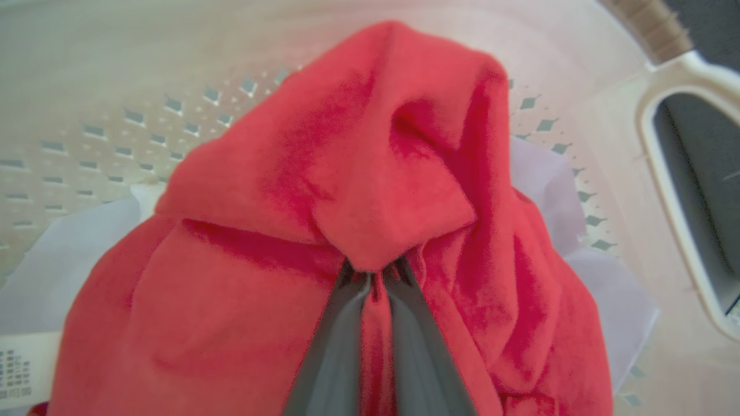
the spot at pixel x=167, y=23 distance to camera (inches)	7.5
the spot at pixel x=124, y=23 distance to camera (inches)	7.2
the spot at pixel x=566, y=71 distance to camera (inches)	10.8
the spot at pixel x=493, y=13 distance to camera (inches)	10.4
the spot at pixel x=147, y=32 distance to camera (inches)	7.3
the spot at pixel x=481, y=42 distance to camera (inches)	10.2
